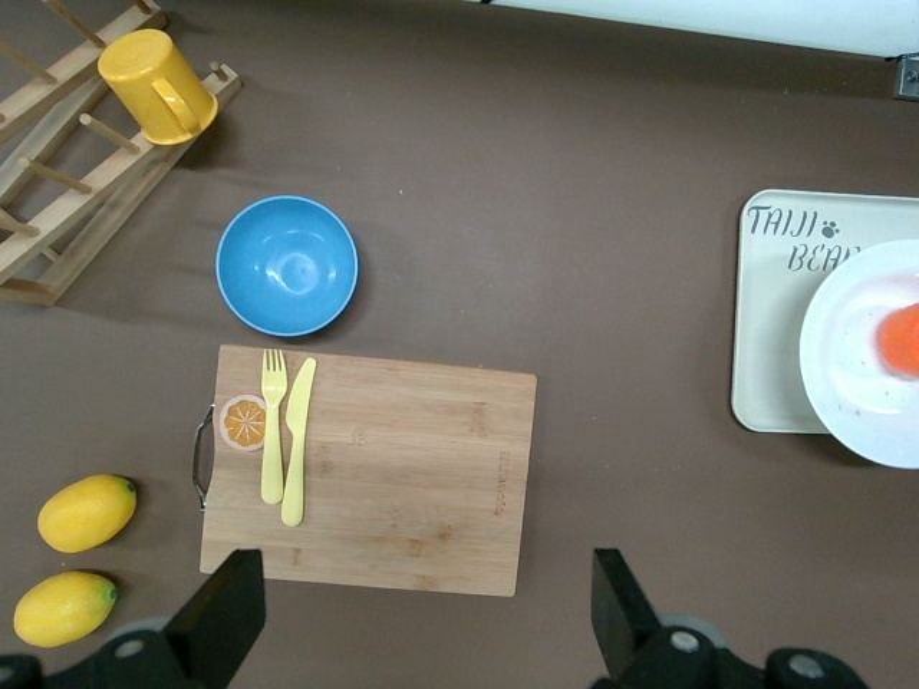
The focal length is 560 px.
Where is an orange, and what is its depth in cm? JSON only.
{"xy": [240, 424], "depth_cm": 56.8}
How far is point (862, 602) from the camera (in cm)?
61.9
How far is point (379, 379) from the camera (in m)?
0.58
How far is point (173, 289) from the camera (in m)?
0.58
